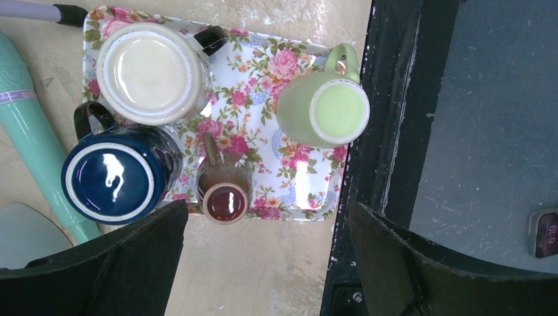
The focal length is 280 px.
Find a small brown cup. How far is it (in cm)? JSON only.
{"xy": [224, 178], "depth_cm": 26.2}
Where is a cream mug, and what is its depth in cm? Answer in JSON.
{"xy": [154, 77], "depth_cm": 23.0}
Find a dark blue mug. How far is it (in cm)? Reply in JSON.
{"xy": [121, 169], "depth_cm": 23.7}
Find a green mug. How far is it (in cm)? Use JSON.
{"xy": [322, 110], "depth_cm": 24.5}
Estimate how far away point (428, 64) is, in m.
0.36
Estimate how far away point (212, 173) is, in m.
0.27
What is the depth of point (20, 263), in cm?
26.5
